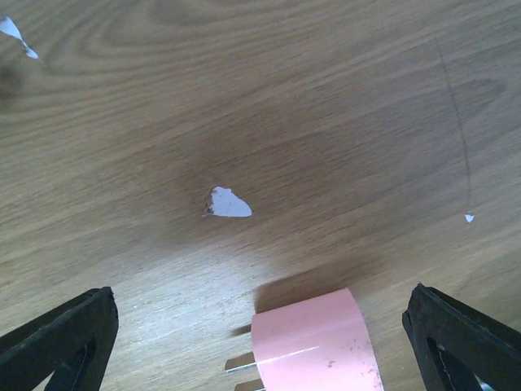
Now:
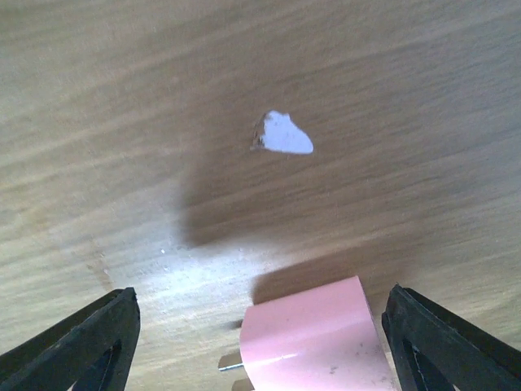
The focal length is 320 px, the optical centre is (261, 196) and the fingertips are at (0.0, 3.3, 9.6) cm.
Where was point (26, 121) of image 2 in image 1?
[14, 207]
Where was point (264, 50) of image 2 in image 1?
[207, 143]
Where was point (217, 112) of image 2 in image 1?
[174, 190]
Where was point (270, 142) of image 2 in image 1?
[218, 210]
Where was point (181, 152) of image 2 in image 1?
[147, 223]
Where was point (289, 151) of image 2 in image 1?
[233, 216]
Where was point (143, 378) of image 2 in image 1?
out of view
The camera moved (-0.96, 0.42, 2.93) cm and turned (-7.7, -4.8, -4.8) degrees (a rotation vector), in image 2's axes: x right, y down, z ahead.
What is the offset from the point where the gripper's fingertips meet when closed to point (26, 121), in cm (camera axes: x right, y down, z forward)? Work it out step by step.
Match in image 1: (14, 207)
Lens distortion: small
With the camera's turn undone = (14, 207) rotated by (7.7, 4.8, 4.8) degrees = (54, 146)
Disparity in x = 54 - 26 = 28 px
Pixels from centre = 54 - 261 = -207 px
Depth = (focal length · move right - pixels from centre · move ahead) / disparity = (320 · (-0.96) - (-207) · 2.93) / 28 = (-307.2 - (-606.51)) / 28 = 299.31 / 28 = 10.7 cm
Right of the camera = (x - centre x) · depth / focal length = (26 - 261) · 10.7 / 320 = -7.9 cm
Down from the camera = (y - centre y) · depth / focal length = (121 - 196) · 10.7 / 320 = -2.5 cm
From the fingertips = (right, down, depth) - fingertips = (-7.9, -2.5, 10.7) - (0.0, 3.3, 9.6) = (-7.9, -5.8, 1.1) cm
Is that point where the fingertips would close? no
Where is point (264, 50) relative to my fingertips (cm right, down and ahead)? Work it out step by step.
Match in image 1: (207, 143)
Lens distortion: small
With the camera's turn undone = (207, 143) rotated by (7.7, 4.8, 4.8) degrees = (239, 95)
Disparity in y = 95 - 50 = 45 px
Pixels from centre = 95 - 196 = -101 px
Depth = (focal length · move down - pixels from centre · move ahead) / disparity = (320 · 0.42 - (-101) · 2.93) / 45 = (134.4 - (-295.93)) / 45 = 430.33 / 45 = 9.6 cm
Right of the camera = (x - centre x) · depth / focal length = (264 - 261) · 9.6 / 320 = 0.1 cm
Down from the camera = (y - centre y) · depth / focal length = (50 - 196) · 9.6 / 320 = -4.4 cm
From the fingertips = (right, down, depth) - fingertips = (0.1, -4.4, 9.6) - (0.0, 3.3, 9.6) = (0.1, -7.7, 0.0) cm
Is that point where the fingertips would close? no
